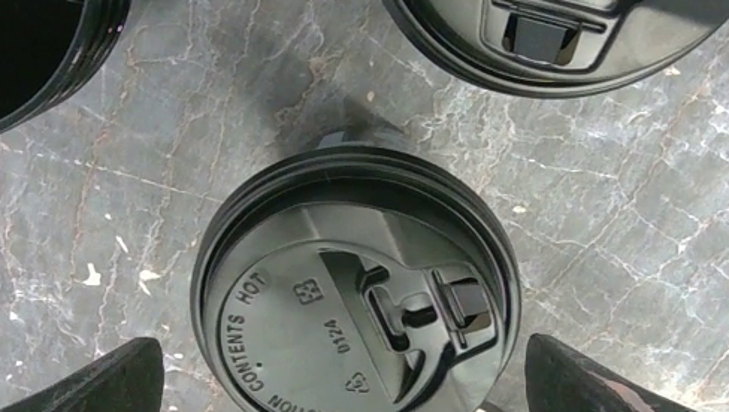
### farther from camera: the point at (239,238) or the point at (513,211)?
the point at (513,211)

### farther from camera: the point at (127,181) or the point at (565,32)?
the point at (127,181)

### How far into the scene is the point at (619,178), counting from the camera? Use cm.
25.5 centimeters

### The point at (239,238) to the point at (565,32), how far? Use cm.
8.3 centimeters

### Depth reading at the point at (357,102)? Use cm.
24.7 centimeters

